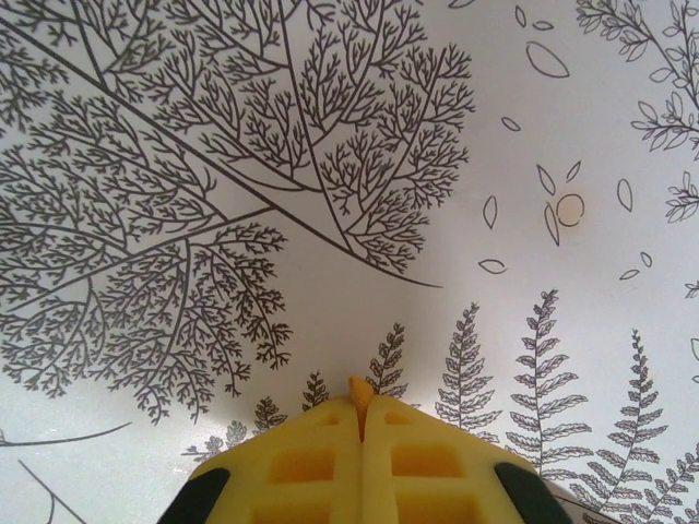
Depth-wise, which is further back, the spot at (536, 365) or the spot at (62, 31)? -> the spot at (536, 365)
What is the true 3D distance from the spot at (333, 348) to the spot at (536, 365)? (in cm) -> 5.1cm
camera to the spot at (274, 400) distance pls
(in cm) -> 9.3cm
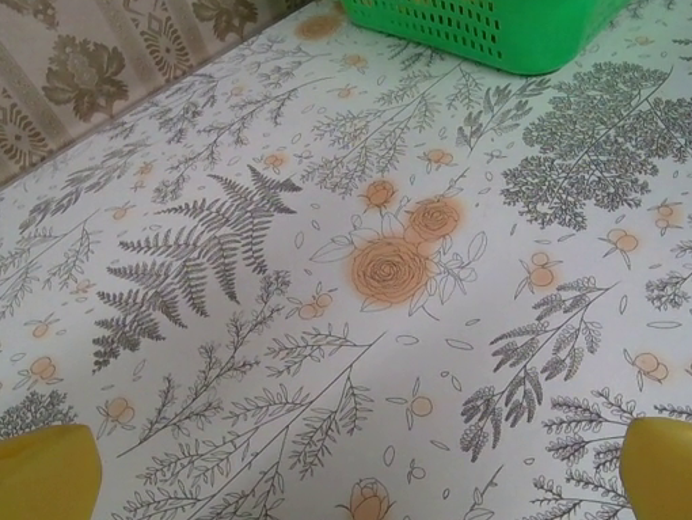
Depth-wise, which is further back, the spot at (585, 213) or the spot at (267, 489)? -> the spot at (585, 213)
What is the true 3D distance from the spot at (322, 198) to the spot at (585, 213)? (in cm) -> 14.9cm
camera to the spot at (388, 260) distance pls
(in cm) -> 28.6cm
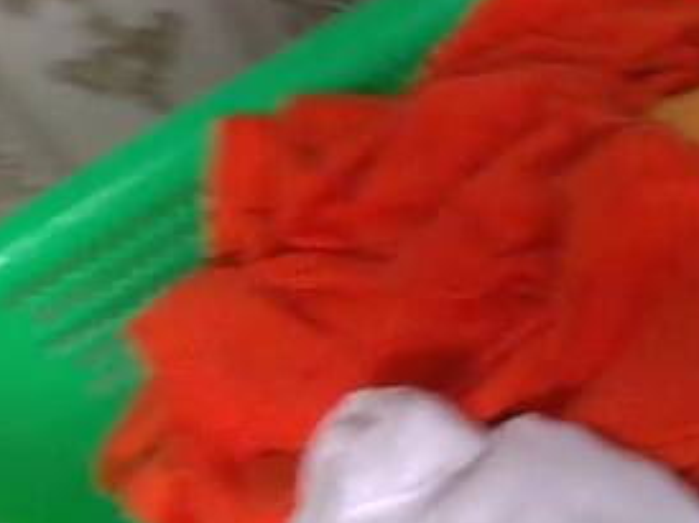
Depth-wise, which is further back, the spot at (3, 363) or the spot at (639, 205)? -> the spot at (3, 363)
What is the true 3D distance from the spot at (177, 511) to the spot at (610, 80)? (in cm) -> 18.5cm
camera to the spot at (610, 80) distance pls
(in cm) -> 29.6cm
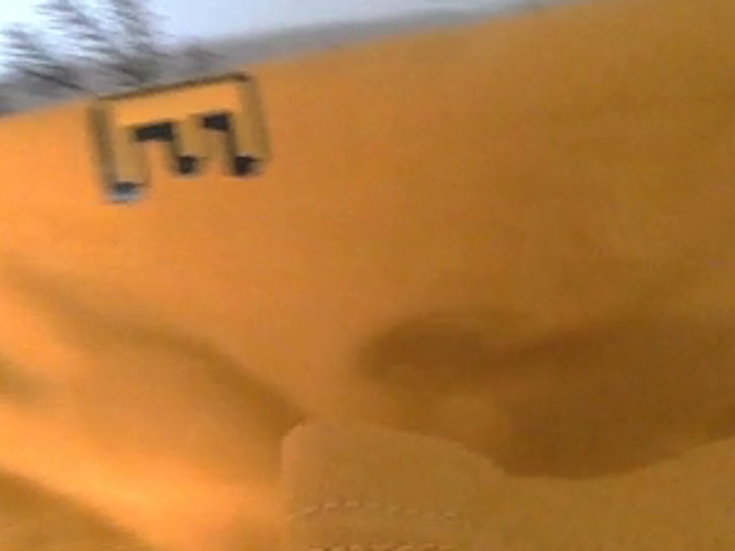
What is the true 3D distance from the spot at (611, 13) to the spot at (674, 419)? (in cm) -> 7.0cm
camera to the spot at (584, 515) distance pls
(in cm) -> 13.1cm
